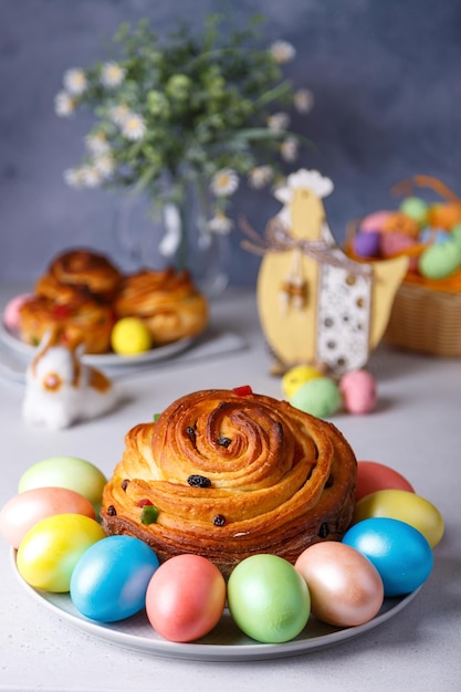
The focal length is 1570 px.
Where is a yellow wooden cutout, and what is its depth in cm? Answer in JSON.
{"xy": [307, 285], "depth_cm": 134.6}
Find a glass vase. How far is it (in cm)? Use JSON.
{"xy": [173, 239], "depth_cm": 152.4}
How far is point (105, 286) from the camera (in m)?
1.42
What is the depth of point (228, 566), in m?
0.92
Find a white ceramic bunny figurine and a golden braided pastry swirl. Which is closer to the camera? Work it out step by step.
White ceramic bunny figurine: at (64, 387), depth ~ 123.5 cm
Golden braided pastry swirl: at (236, 478), depth ~ 93.5 cm
Comparison: 93.5 < 123.5
Closer: golden braided pastry swirl
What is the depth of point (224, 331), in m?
1.49
